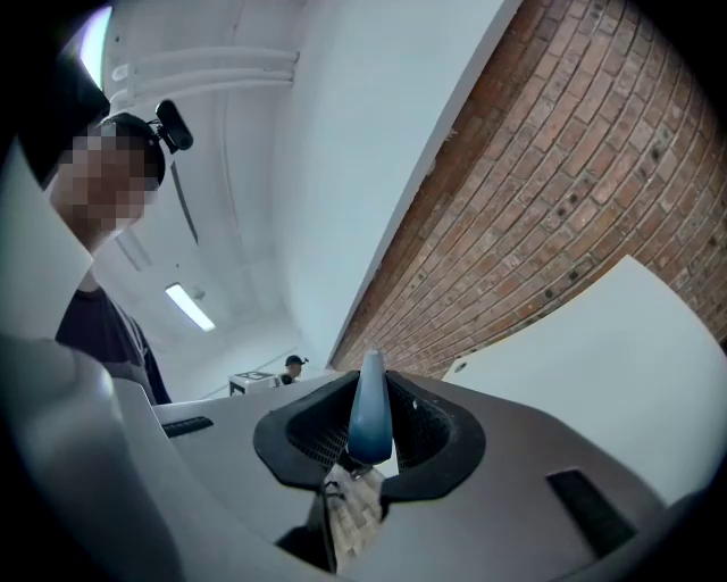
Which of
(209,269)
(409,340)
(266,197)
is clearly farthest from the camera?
(209,269)

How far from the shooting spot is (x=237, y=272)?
7.561 ft

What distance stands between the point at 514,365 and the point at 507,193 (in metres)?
0.53

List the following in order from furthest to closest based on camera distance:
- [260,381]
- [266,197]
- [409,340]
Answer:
[266,197] → [409,340] → [260,381]

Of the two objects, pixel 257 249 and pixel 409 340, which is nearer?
pixel 409 340

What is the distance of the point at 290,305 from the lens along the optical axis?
9.878 feet

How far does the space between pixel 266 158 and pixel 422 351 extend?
226.8 cm

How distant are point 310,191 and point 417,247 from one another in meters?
0.85

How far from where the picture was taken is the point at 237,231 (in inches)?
71.59

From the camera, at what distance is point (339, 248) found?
106.2cm

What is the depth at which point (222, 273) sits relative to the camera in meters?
2.11

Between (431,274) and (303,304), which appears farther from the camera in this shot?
(303,304)

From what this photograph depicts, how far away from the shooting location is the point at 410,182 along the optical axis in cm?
55.6

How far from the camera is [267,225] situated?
6.687ft

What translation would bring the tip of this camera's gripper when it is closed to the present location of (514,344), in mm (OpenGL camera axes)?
(489, -130, -342)

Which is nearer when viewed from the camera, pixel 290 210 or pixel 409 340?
pixel 409 340

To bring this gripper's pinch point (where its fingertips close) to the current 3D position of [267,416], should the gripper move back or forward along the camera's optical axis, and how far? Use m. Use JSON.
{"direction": "back", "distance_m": 0.054}

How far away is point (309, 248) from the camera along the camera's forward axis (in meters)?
1.41

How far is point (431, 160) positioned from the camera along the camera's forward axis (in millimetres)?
515

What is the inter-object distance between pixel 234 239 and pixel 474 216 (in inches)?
100.33

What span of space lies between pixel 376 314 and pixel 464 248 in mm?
786

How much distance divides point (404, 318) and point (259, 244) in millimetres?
2288

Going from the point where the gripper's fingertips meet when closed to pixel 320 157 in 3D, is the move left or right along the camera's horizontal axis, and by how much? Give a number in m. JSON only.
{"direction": "left", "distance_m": 0.268}

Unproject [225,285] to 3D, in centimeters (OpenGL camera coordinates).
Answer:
(-230.4, 6.0, -231.2)

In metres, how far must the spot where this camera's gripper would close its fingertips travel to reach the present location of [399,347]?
1.16

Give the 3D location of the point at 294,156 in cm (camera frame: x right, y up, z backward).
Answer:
(-55.6, 101.8, -105.6)

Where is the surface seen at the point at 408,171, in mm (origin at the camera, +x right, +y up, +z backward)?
(143, 416, -523)
